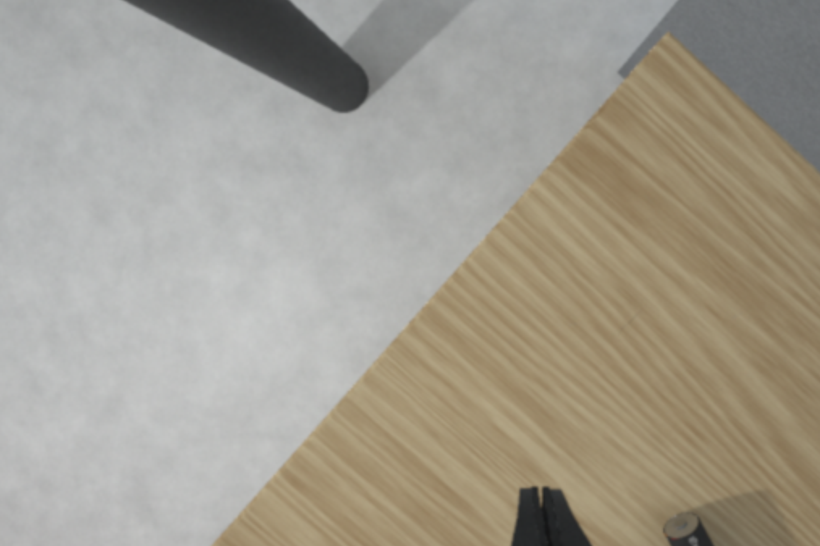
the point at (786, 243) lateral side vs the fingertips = right
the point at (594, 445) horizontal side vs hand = right
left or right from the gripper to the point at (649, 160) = right
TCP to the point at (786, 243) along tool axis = 144 millimeters
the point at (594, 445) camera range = 275 millimeters
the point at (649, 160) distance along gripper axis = 144 millimeters
